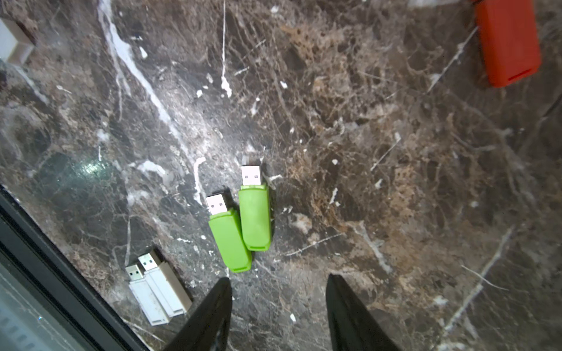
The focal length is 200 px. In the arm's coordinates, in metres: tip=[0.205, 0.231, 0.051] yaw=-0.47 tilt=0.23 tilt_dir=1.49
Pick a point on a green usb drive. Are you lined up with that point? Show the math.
Green usb drive: at (223, 220)
Where the gripper would land: (287, 236)
Error right in the picture ≈ -0.043 m
Error up in the picture ≈ 0.013 m
Picture right, in the arm's axes = (cos(yaw), sin(yaw)) = (cos(-0.47), sin(-0.47)) = (0.892, -0.453)
Picture up, in the arm's axes = (-sin(yaw), cos(yaw)) = (0.453, 0.892)
Move = error right × picture right + error up × picture up = -0.043 × (0.892, -0.453) + 0.013 × (0.453, 0.892) = (-0.032, 0.031) m
Target = tip + move = (0.205, 0.231) + (-0.032, 0.031) = (0.173, 0.262) m
Distance to move = √((-0.032)² + 0.031²) = 0.045 m
Lined up (within 0.02 m)? 0.045 ≥ 0.02, so no
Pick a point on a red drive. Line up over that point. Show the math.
Red drive: at (504, 17)
Where the gripper would land: (287, 236)
Error right in the picture ≈ 0.095 m
Error up in the picture ≈ 0.115 m
Picture right, in the arm's axes = (cos(yaw), sin(yaw)) = (cos(-0.47), sin(-0.47)) = (0.892, -0.453)
Picture up, in the arm's axes = (-sin(yaw), cos(yaw)) = (0.453, 0.892)
Move = error right × picture right + error up × picture up = 0.095 × (0.892, -0.453) + 0.115 × (0.453, 0.892) = (0.137, 0.060) m
Target = tip + move = (0.205, 0.231) + (0.137, 0.060) = (0.342, 0.291) m
Distance to move = √(0.137² + 0.060²) = 0.150 m
Lined up before moving (within 0.02 m)? 0.150 ≥ 0.02, so no
